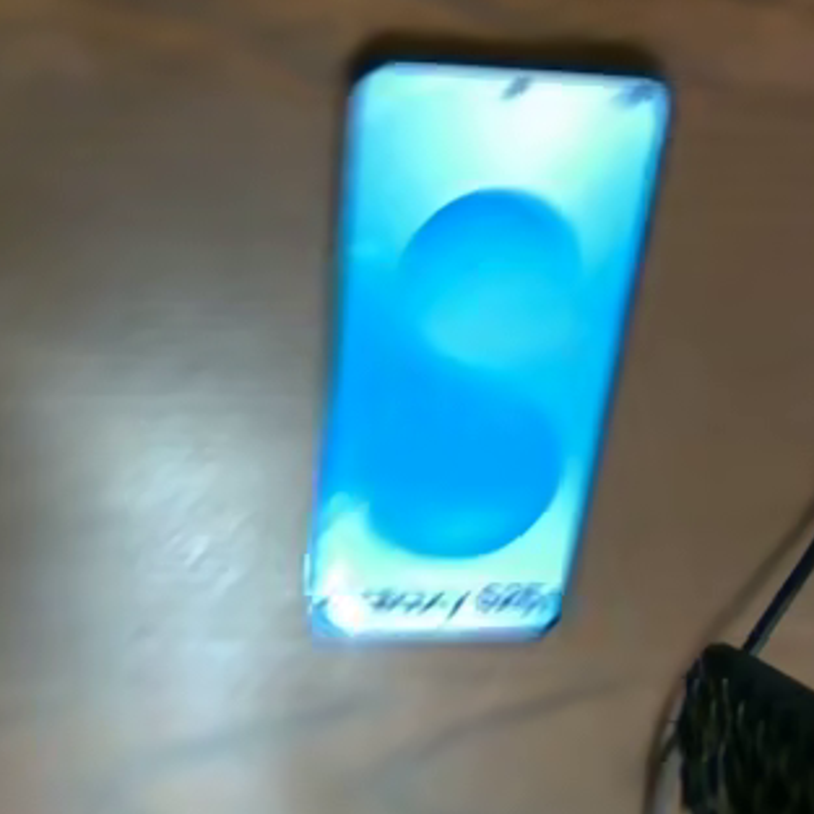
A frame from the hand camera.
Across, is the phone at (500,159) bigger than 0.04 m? yes
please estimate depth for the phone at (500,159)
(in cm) 19.3 cm
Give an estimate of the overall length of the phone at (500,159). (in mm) 159 mm
